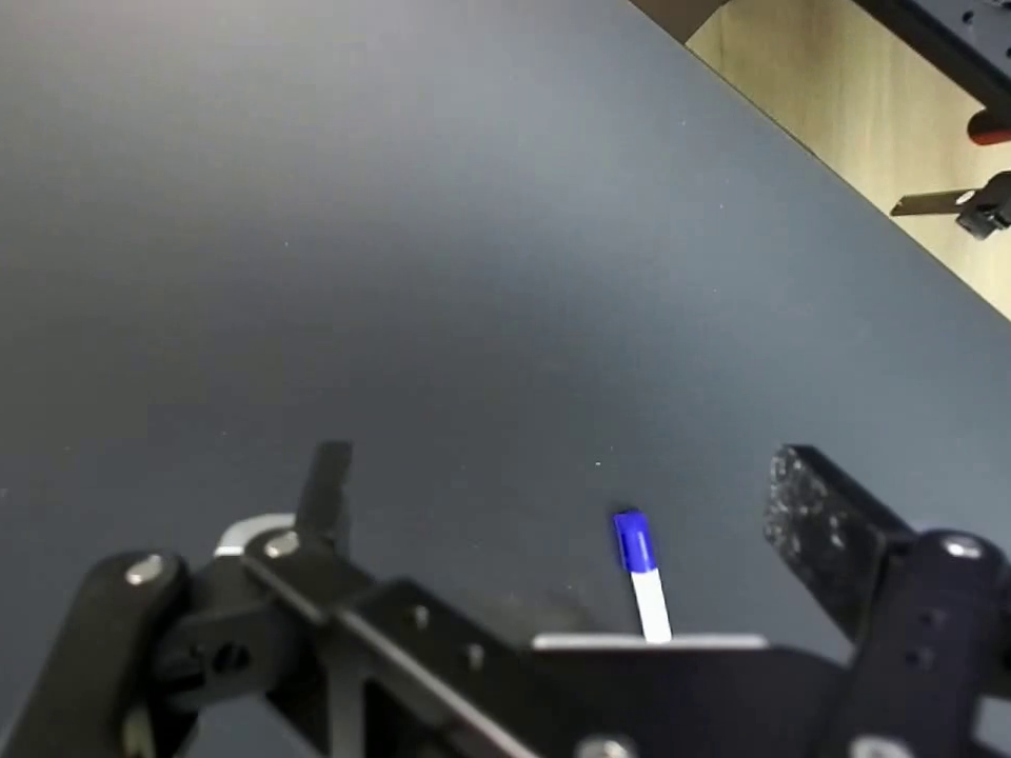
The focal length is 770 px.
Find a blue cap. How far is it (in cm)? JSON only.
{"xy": [630, 522], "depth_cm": 47.9}
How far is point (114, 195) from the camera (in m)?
0.486
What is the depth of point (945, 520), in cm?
46.7
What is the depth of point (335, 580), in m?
0.106
